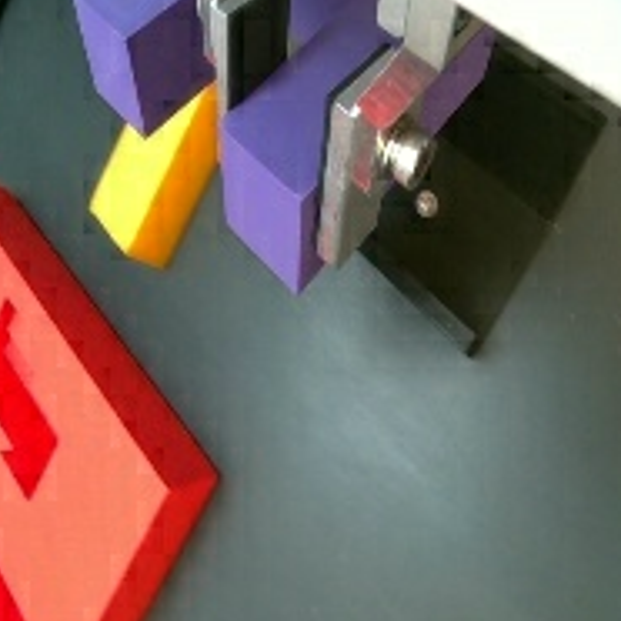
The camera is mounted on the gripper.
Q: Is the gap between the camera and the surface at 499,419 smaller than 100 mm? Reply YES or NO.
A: NO
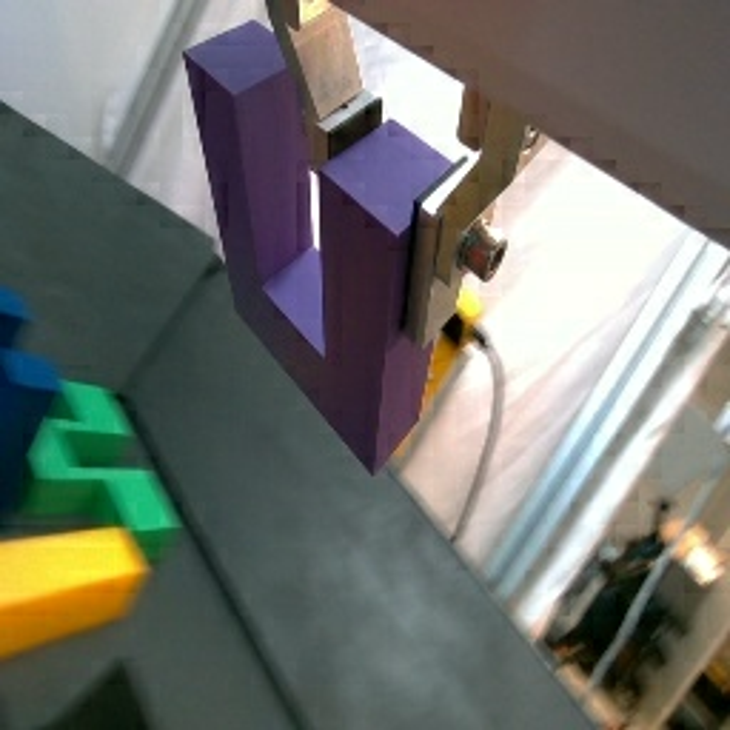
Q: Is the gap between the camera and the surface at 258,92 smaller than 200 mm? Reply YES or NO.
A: YES
